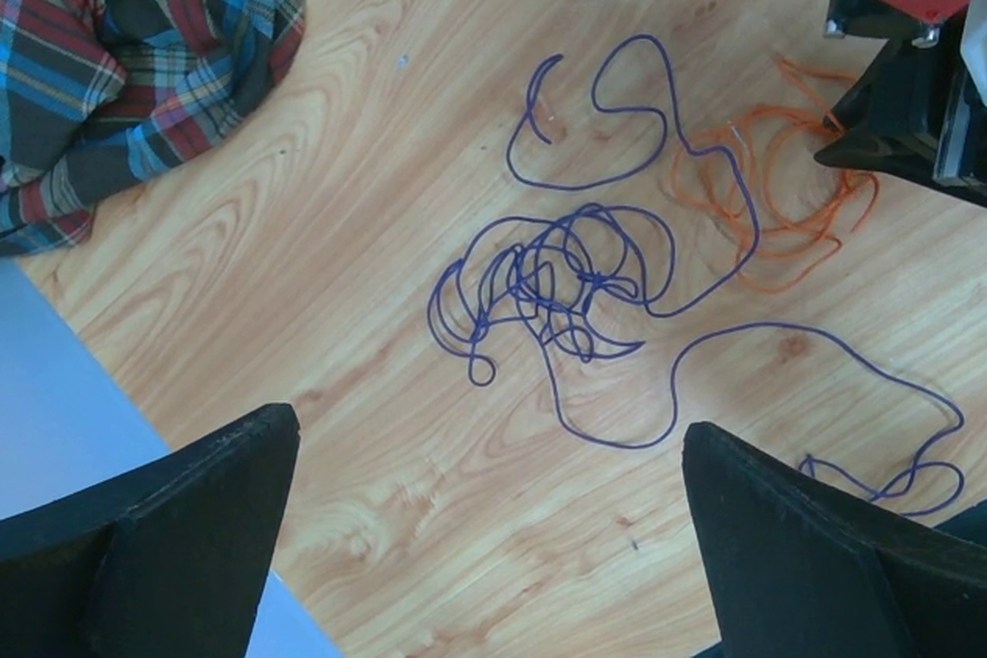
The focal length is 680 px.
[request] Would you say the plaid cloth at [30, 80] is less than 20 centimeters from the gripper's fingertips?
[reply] no
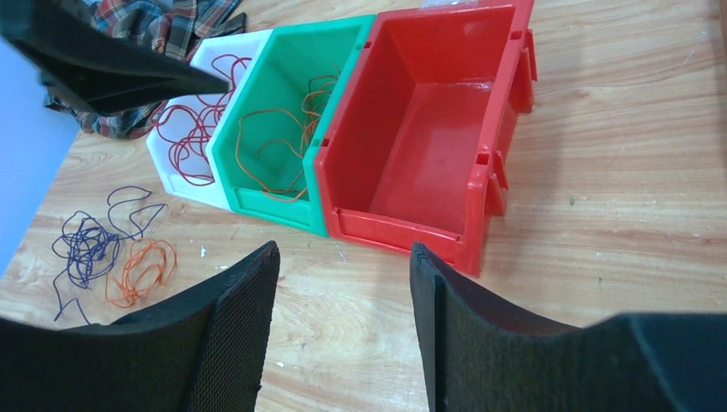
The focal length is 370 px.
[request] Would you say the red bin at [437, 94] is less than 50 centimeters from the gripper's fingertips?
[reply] yes
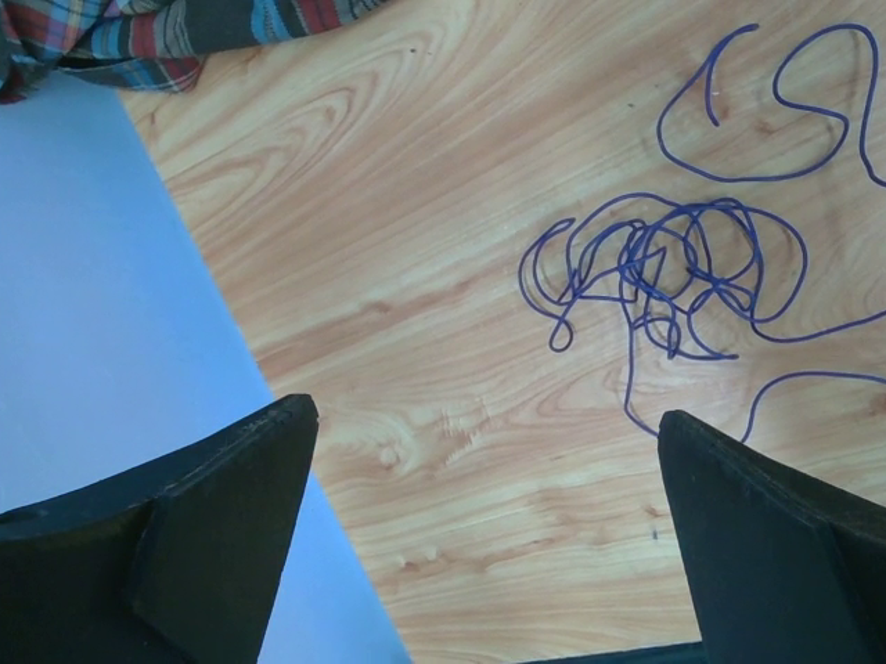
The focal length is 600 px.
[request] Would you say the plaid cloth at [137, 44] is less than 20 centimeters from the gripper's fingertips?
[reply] no
